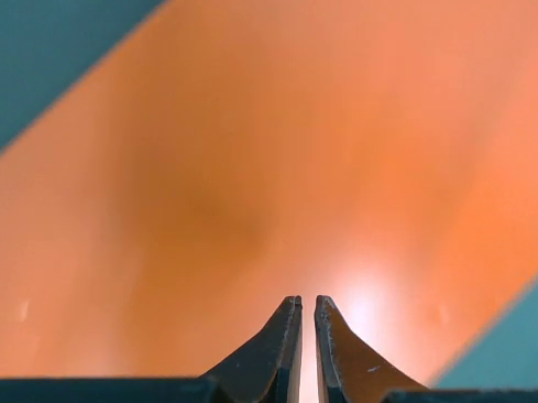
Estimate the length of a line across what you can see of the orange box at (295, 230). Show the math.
Actual span ≈ 19.4 cm
Edge pixels: (119, 46), (436, 376)
Span in pixels = √((436 - 119)² + (376 - 46)²) = 458 px
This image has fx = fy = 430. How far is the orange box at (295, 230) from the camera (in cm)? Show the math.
Depth = focal length · actual span / span in pixels = 430 · 19.4 / 458 = 18.2 cm
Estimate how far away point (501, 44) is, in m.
0.179
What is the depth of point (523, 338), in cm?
30.2
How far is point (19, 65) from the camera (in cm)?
19.9
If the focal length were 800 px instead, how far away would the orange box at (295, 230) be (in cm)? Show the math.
Depth = focal length · actual span / span in pixels = 800 · 19.4 / 458 = 33.9 cm
